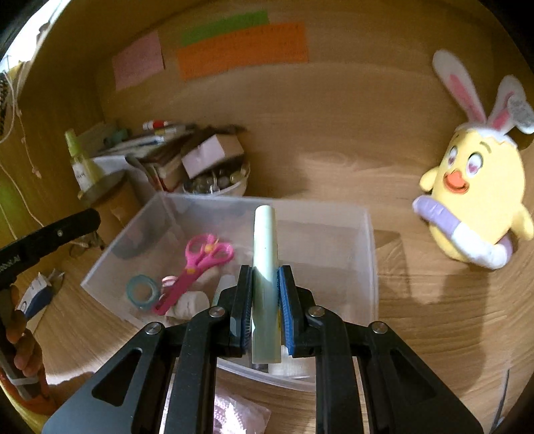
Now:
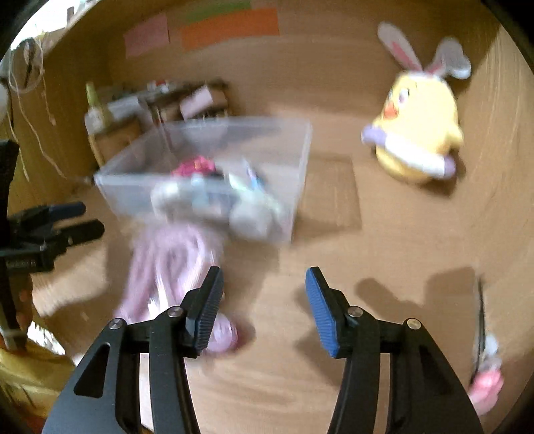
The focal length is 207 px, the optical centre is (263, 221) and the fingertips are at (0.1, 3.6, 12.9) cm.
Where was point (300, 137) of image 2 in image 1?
[357, 228]
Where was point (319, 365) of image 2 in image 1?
out of view
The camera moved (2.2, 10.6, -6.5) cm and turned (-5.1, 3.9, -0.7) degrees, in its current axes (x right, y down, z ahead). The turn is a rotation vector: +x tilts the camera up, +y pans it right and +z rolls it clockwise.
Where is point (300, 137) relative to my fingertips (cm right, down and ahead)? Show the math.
In image 1: (357, 228)
Lens distortion: too large to triangulate
Estimated depth ≈ 27.0 cm
Right of the camera ≈ 5.2 cm
Down from the camera ≈ -11.8 cm
Offset = (right, down, depth) - fingertips = (5.2, -11.8, 27.0) - (0.1, 3.6, 12.9) = (5.1, -15.4, 14.1) cm
Would closing now pinch that exact spot? no
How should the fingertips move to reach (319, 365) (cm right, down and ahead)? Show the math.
In image 1: out of view, so can't triangulate
Estimated depth ≈ 12.6 cm
Right of the camera ≈ 4.3 cm
Down from the camera ≈ 11.0 cm
Offset = (right, down, depth) - fingertips = (4.3, 11.0, 12.6) - (0.1, 3.6, 12.9) = (4.2, 7.4, -0.3) cm
Would closing now pinch that exact spot? no
